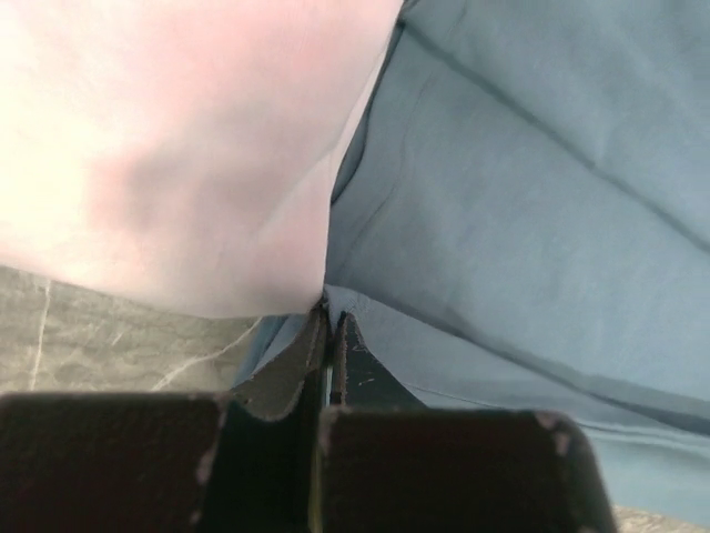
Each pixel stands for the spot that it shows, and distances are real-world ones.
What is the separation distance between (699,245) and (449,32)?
0.184 meters

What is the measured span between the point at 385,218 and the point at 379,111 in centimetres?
4.2

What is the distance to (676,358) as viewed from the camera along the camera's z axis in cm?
25.8

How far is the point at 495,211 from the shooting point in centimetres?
19.2

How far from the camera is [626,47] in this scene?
18.1 cm

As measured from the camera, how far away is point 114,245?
9.0 centimetres

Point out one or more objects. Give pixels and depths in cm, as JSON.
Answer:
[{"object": "blue cloth", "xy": [521, 222], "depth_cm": 19.8}]

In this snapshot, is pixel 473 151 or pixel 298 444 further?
pixel 473 151

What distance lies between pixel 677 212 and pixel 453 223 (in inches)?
4.80

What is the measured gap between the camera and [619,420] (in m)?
0.257

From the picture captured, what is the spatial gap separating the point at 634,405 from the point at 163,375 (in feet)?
0.871

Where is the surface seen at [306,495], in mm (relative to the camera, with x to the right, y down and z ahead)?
(-7, 34, 65)

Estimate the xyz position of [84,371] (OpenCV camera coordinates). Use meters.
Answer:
(-0.106, 0.040, 0.170)

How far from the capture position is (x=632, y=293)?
9.09 inches

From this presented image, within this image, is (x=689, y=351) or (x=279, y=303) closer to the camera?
(x=279, y=303)

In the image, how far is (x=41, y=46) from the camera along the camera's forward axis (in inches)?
2.90

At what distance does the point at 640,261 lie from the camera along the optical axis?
0.736ft
